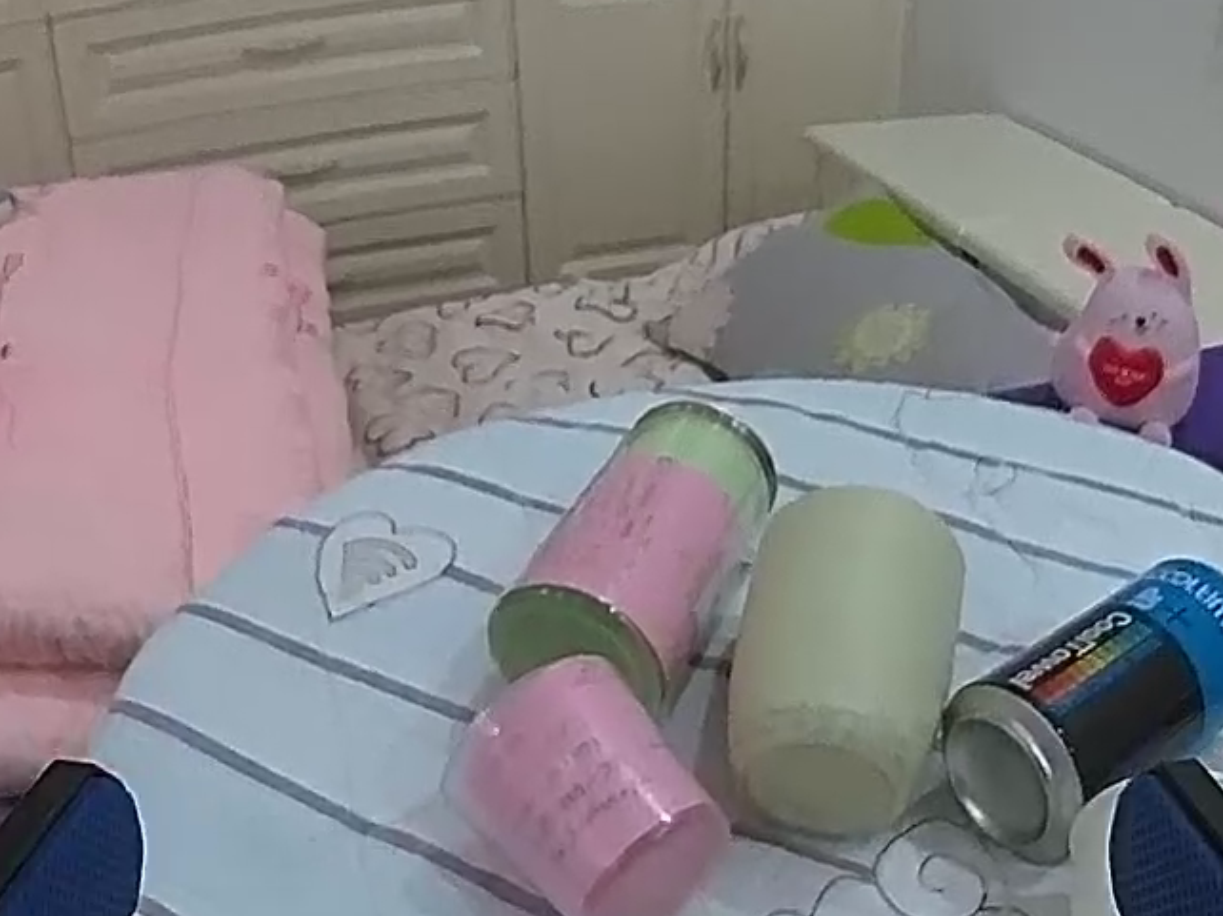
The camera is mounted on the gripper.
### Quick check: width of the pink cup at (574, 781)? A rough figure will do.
around 6 centimeters

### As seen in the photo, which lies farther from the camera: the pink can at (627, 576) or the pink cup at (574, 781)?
the pink can

